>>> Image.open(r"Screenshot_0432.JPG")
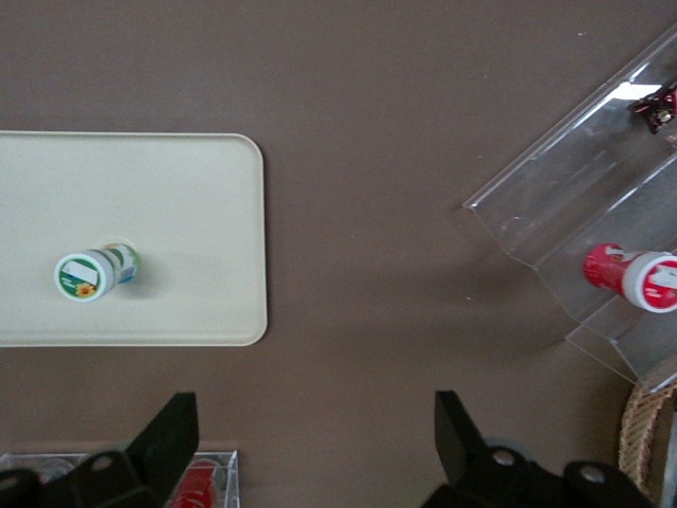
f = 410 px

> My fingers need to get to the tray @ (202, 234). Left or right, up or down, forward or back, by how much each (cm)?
17.0 cm to the left, 3.2 cm up, 36.6 cm forward
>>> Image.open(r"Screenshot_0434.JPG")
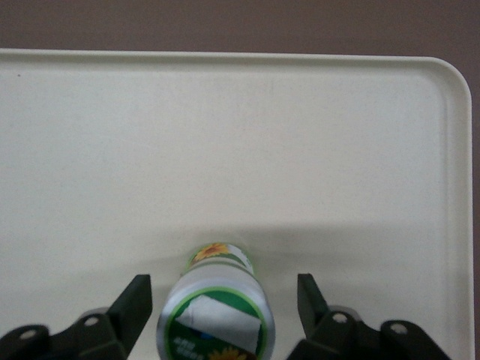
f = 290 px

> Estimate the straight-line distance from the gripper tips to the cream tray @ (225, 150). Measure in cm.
Roughly 9.9 cm
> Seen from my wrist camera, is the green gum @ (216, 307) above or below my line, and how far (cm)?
0.2 cm down
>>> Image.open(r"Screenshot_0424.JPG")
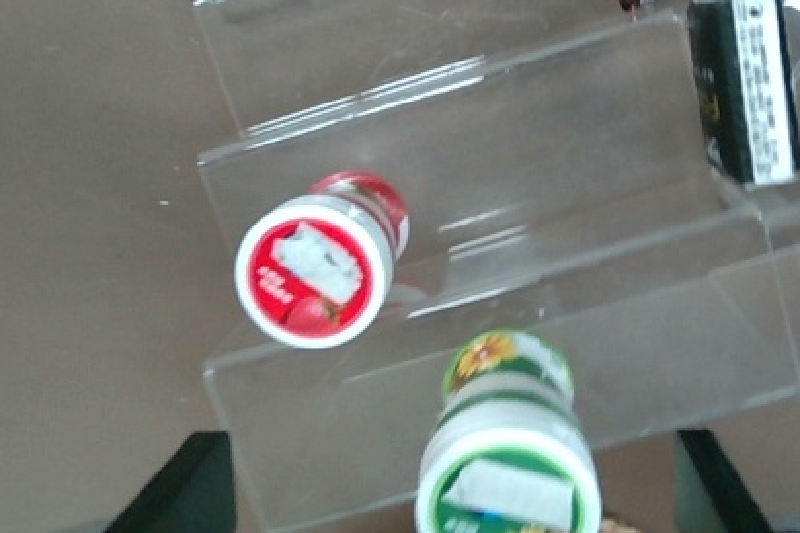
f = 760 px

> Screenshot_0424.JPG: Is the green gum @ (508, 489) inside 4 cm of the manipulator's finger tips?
No
